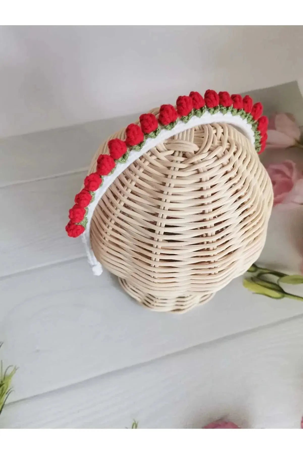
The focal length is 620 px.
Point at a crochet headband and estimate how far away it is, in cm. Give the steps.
Position in the image: (152, 137)
Endpoints: (65, 227), (246, 95)
Size in the image = √((246 − 65)² + (227 − 95)²) = 224 px
Physical size ≈ 16.7 cm
Depth = focal length × physical size / size in the image = 620 × 16.7 / 224 = 46.2 cm
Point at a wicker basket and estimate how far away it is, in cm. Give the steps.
Position in the image: (178, 200)
Endpoints: (123, 288), (247, 95)
Size in the image = √((247 − 123)² + (288 − 95)²) = 229 px
Physical size ≈ 17.6 cm
Depth = focal length × physical size / size in the image = 620 × 17.6 / 229 = 47.7 cm
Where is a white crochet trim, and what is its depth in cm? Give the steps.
Position in the image: (146, 148)
Endpoints: (81, 235), (229, 113)
Size in the image = √((229 − 81)² + (235 − 113)²) = 192 px
Physical size ≈ 14.6 cm
Depth = focal length × physical size / size in the image = 620 × 14.6 / 192 = 47.1 cm
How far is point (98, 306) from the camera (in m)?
0.625
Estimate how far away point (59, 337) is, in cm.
60.7
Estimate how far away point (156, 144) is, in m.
0.461
